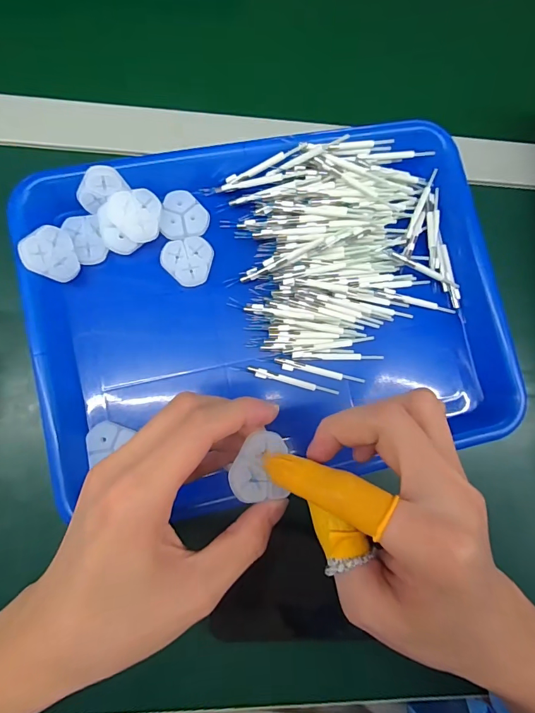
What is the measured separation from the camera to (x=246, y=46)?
734 millimetres

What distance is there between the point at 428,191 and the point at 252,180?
13.9 cm

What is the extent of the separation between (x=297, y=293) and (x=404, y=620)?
0.660ft

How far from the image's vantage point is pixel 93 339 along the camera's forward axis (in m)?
0.289

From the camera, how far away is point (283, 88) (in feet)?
2.567

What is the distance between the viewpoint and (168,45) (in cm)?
72.3

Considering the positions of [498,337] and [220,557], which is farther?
[498,337]

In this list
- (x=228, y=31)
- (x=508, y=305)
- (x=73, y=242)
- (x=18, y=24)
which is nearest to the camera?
(x=73, y=242)

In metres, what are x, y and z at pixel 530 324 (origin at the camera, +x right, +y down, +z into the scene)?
(0.225, -0.027, 0.351)

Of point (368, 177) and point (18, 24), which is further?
point (18, 24)

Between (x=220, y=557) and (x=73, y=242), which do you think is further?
(x=73, y=242)

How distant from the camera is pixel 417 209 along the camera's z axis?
320mm

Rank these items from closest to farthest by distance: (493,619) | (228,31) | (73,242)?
(493,619)
(73,242)
(228,31)

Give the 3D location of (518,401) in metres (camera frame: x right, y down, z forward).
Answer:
(0.182, 0.033, 0.297)

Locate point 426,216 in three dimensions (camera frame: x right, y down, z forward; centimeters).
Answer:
(12.6, -11.1, 32.5)

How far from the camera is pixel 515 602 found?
8.03 inches

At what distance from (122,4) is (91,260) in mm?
641

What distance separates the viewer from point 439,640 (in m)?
0.171

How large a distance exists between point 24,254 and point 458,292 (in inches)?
12.28

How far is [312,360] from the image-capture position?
301mm

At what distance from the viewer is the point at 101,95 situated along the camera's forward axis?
0.743m

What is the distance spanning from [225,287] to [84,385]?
0.399 ft

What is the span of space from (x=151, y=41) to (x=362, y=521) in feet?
2.815
